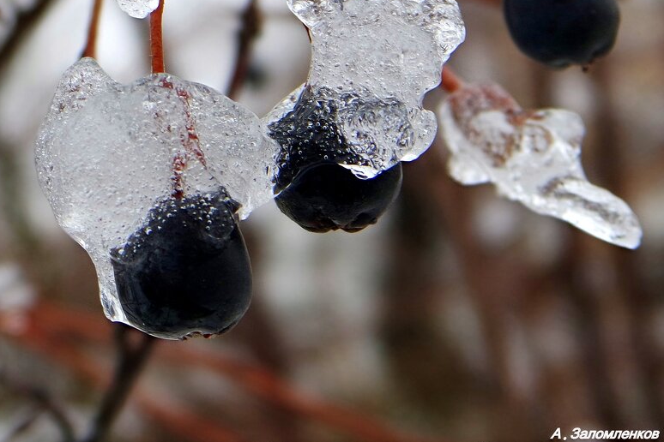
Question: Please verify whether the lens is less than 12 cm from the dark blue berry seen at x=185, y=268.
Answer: yes

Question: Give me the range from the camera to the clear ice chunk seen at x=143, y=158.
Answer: 7.5 cm

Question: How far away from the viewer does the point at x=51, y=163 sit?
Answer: 7.5 cm

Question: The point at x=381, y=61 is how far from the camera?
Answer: 7.7 cm

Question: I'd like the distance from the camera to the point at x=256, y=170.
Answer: 7.7 cm

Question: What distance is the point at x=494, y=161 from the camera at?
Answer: 9.4 cm

